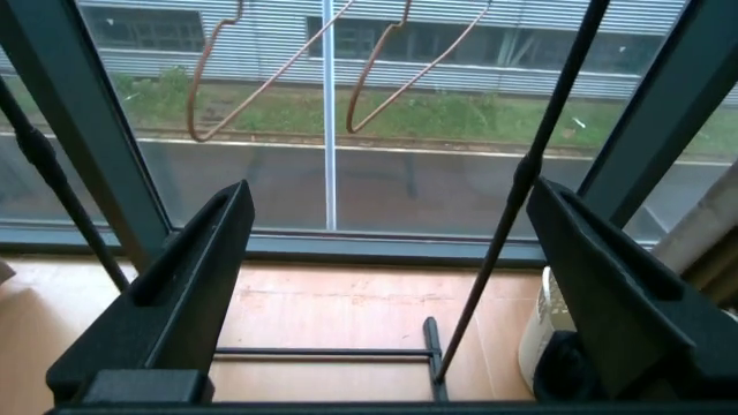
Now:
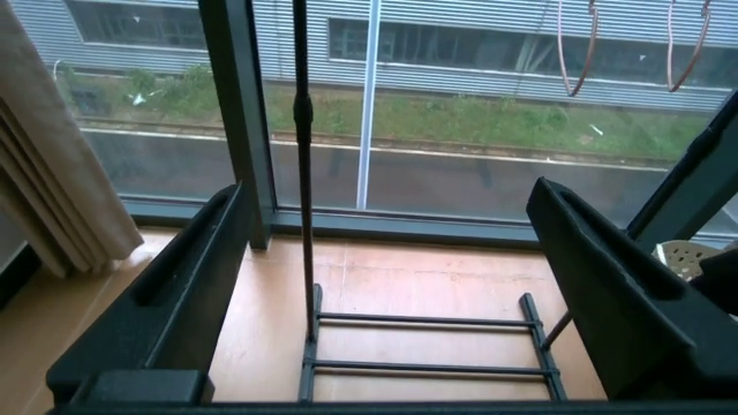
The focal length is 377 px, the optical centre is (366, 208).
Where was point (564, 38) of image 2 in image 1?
[544, 32]
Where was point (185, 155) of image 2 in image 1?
[168, 157]
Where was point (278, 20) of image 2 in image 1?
[256, 19]
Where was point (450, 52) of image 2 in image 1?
[431, 48]
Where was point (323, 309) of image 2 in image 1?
hidden
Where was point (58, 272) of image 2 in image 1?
hidden
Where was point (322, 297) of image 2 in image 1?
hidden
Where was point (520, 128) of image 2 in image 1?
[503, 124]
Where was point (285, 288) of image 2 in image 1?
hidden
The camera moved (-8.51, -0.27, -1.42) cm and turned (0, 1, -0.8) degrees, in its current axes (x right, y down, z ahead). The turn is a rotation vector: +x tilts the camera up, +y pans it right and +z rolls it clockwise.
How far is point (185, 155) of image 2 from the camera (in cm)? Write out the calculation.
In image 1: (168, 157)
Lens distortion: small
Without the rotation = (168, 157) rotated by (0, -1, 0.8) degrees = (160, 154)
Disparity in x = 160 - 185 = -25 px
Pixels from centre = 160 - 366 = -206 px
Depth = (focal length * move right - pixels from centre * move ahead) / disparity = (377 * (-8.51) - (-206) * (-1.42)) / (-25) = (-3208.27 - 292.52) / (-25) = -3500.79 / (-25) = 140.0 cm
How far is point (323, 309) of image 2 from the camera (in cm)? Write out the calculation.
In image 1: hidden, so can't triangulate
Estimated depth ≈ 128.8 cm
